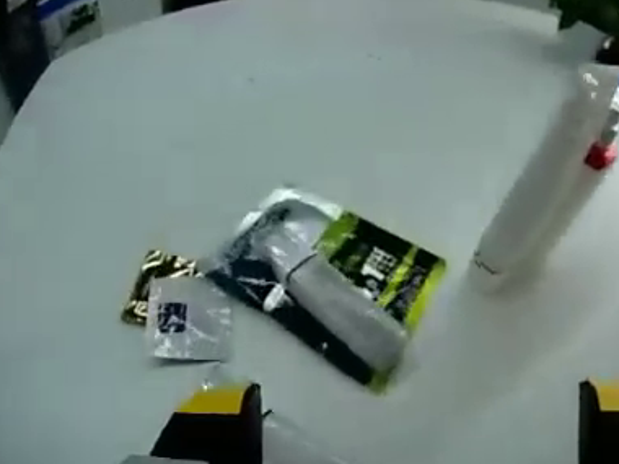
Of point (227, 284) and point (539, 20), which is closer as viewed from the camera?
point (227, 284)

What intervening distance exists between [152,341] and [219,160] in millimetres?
188

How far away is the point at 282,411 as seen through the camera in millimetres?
192

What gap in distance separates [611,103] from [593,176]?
5.1 centimetres

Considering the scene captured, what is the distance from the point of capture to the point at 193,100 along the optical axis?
0.42 metres

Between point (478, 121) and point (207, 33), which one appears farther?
point (207, 33)

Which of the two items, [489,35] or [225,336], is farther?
[489,35]

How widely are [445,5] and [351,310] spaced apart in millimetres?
1036

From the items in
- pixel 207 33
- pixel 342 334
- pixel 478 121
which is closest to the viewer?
pixel 342 334

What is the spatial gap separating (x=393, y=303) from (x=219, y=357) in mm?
127

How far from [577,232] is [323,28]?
57.2 cm

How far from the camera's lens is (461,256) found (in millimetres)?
257

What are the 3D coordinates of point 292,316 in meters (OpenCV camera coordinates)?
(-0.013, 0.056, 0.229)

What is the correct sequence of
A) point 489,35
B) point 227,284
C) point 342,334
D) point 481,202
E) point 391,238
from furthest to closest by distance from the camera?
point 489,35
point 481,202
point 391,238
point 227,284
point 342,334

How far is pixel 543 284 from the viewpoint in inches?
9.29

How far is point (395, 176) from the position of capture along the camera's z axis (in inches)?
12.48

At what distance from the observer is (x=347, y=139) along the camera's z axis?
35.5 cm

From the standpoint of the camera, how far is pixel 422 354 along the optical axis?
210 mm

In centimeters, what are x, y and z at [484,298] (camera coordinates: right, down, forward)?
(13.0, 5.1, 23.2)

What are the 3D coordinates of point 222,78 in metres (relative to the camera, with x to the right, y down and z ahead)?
(-0.137, -0.214, 0.453)

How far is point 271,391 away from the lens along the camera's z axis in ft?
0.66

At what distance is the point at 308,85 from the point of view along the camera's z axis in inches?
16.98

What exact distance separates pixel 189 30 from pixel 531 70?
72.6cm
